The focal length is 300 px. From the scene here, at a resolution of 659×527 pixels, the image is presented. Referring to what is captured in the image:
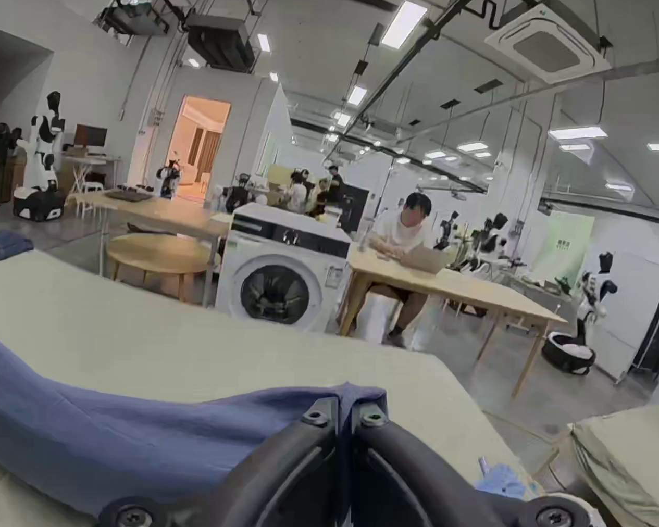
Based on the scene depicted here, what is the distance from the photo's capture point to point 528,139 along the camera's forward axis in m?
5.343

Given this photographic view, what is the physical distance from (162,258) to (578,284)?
4.711m

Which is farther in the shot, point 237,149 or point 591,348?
point 237,149

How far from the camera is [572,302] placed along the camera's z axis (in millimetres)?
2955

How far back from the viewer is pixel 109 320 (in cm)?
66.9

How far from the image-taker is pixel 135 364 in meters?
0.560

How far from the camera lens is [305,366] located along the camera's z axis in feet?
2.577

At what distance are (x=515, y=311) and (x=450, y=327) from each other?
1.779 metres

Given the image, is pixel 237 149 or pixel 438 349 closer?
pixel 438 349

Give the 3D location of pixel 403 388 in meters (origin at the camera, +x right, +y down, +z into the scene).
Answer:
(0.218, 0.369, 0.804)

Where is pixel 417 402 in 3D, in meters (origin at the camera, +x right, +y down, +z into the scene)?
(0.245, 0.392, 0.748)

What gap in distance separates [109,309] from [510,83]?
8.325 metres

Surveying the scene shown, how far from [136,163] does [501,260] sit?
6782mm

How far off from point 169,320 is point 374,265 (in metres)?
1.077

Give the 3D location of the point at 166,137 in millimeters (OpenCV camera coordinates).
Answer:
(-3494, -2701, 5375)

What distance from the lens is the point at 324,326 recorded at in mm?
1515

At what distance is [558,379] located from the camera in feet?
8.014

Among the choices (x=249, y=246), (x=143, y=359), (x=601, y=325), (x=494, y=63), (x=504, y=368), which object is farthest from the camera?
(x=494, y=63)

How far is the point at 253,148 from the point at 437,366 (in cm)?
591.2

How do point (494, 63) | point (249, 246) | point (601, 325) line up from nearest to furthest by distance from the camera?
point (249, 246)
point (601, 325)
point (494, 63)

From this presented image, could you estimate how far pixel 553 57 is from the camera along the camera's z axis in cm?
199.1

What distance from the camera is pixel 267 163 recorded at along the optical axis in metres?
7.095

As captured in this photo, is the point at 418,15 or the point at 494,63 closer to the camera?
the point at 418,15
